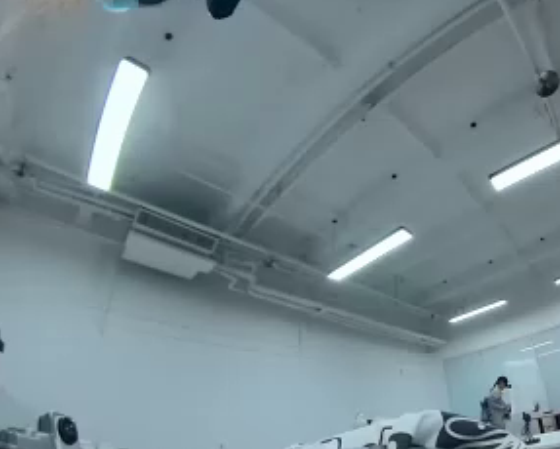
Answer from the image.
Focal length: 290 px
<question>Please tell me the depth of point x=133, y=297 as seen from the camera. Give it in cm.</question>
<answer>367.9 cm.</answer>
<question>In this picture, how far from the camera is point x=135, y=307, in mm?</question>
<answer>3628 mm.</answer>
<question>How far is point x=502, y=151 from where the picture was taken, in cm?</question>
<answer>280.9 cm.</answer>
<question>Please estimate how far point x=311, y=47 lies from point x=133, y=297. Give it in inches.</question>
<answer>127.8 in.</answer>
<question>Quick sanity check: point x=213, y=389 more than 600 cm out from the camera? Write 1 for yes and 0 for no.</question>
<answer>0</answer>
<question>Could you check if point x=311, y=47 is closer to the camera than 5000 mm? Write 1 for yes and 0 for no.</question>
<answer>1</answer>
